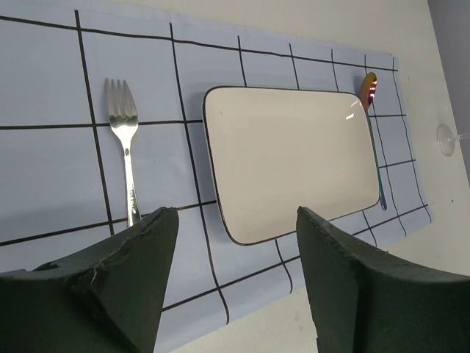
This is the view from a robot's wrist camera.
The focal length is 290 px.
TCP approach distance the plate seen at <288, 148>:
16.4 cm.
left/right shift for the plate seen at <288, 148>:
Right by 6.0 cm.
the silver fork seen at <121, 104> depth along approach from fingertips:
12.7 cm.
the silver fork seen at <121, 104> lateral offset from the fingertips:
Left by 10.1 cm.
